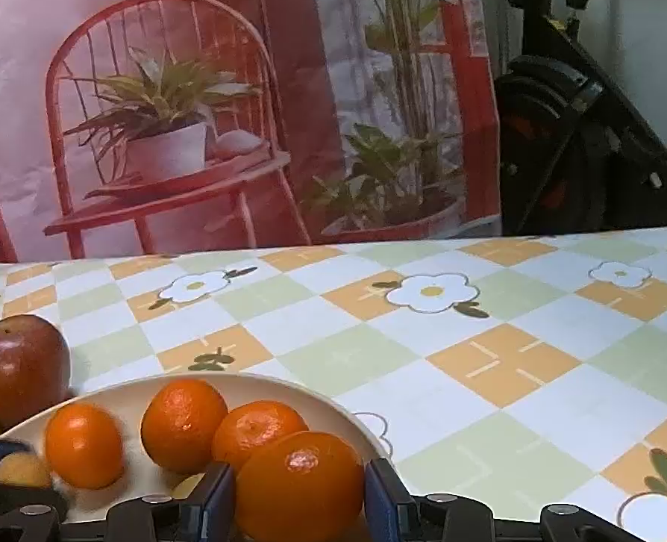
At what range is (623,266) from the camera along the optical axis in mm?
336

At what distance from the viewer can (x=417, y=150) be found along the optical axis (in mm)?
1158

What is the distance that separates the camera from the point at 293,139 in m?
1.04

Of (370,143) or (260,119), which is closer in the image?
(260,119)

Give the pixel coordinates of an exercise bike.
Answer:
(624, 135)

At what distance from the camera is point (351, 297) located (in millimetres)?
353

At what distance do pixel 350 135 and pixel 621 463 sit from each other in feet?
3.19

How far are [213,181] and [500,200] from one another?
2.282ft

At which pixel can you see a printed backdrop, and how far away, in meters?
[177, 45], 0.891 meters

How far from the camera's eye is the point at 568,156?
45.31 inches

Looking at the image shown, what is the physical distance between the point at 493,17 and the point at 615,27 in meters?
0.33

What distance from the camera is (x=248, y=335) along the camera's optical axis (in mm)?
327

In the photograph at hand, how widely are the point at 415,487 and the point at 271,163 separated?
2.957ft

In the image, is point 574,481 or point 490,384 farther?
point 490,384

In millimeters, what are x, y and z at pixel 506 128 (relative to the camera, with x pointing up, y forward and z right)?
(353, 1285, 422)

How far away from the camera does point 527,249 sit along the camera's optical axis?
1.259 ft

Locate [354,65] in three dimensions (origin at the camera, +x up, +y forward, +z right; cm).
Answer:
(40.7, 104.9, 4.5)

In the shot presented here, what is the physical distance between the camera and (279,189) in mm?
1057
